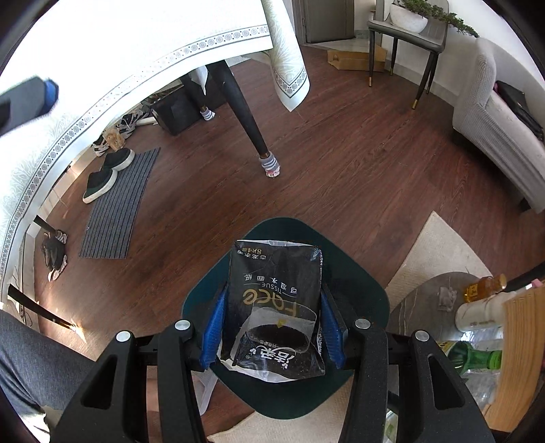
- depth order the surface at (173,262) vs the surface at (430,311) - farther: the surface at (173,262)
- point-to-point distance the surface at (357,254)–the surface at (430,311): 256mm
- the surface at (182,197) camera range: 699mm
- range delta the surface at (329,193) minus the surface at (357,254): 95mm
- camera-to-surface at (98,292) distance: 576mm
